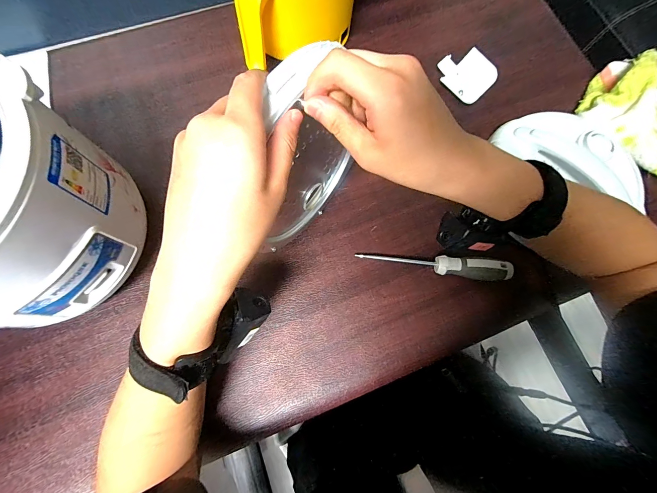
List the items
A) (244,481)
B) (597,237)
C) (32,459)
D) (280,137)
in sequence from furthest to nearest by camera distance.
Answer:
1. (244,481)
2. (32,459)
3. (597,237)
4. (280,137)

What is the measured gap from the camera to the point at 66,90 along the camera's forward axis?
1.372ft

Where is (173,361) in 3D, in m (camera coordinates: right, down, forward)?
(-0.101, 0.075, 0.193)

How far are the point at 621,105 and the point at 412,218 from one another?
33.2 centimetres

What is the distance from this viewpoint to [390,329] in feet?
1.162

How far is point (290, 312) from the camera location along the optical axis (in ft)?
1.174

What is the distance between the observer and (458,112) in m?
0.439

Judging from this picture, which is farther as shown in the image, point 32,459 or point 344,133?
point 32,459

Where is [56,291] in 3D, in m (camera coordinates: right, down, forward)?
(-0.236, 0.039, 0.255)

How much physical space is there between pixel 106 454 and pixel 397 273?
32.0 centimetres

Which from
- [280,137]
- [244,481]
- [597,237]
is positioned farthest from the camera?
[244,481]

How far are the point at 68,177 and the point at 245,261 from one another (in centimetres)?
17.7

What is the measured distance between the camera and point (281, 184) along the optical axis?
0.621ft

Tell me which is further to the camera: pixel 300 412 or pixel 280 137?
pixel 300 412

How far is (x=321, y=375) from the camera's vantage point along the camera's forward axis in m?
0.340

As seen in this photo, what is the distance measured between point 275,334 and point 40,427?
0.267 m

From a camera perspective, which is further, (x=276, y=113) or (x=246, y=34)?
(x=246, y=34)

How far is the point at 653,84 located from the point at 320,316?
1.751 feet

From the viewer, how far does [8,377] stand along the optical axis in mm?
333

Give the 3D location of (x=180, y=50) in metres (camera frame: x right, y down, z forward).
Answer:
(-0.228, -0.303, 0.455)

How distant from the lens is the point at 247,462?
1.369 feet

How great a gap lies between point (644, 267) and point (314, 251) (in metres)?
0.316

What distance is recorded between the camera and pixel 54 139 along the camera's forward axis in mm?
230
